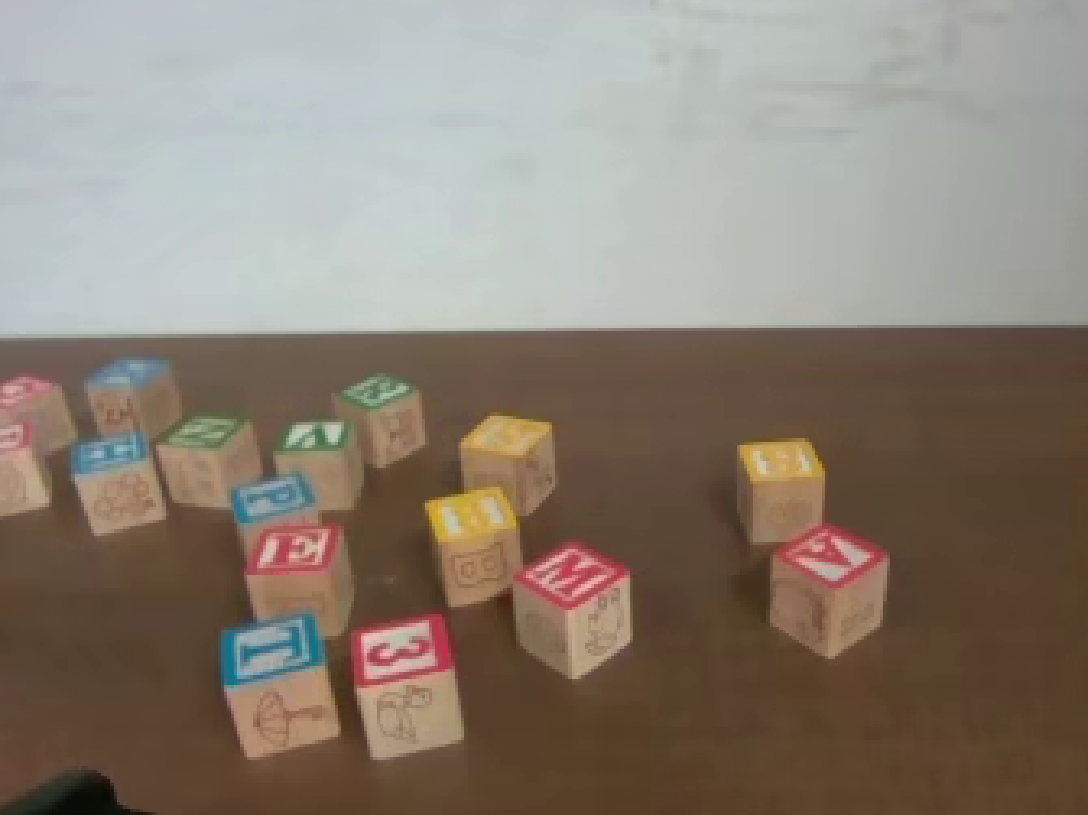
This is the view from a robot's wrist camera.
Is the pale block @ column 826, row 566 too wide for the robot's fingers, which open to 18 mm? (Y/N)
Y.
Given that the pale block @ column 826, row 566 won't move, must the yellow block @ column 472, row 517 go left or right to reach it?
right
